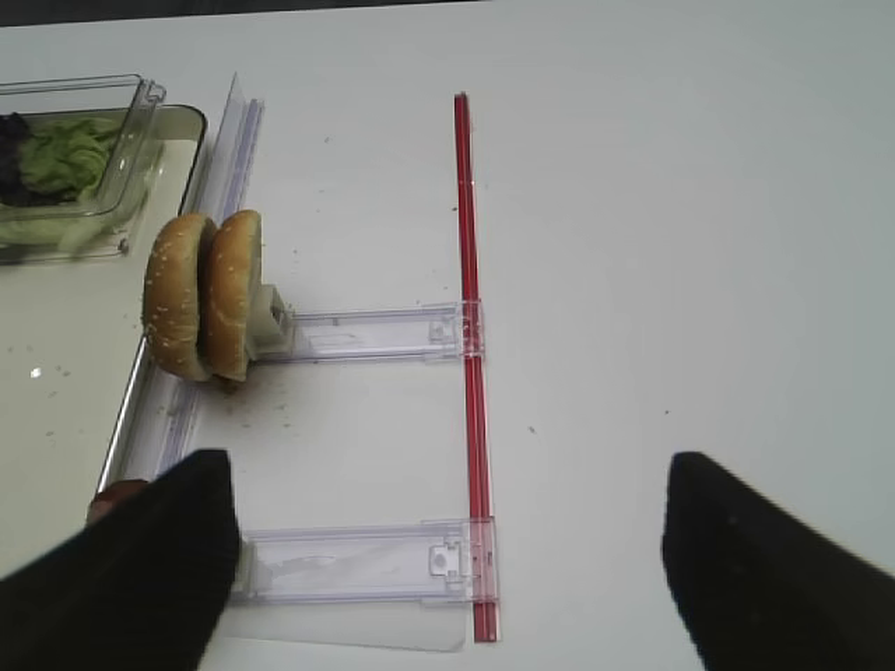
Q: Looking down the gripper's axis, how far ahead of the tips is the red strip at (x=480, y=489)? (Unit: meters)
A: 0.194 m
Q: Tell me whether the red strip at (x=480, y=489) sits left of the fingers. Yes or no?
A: no
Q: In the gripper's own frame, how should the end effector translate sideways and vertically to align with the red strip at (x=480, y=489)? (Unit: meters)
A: right 0.016 m; down 0.139 m
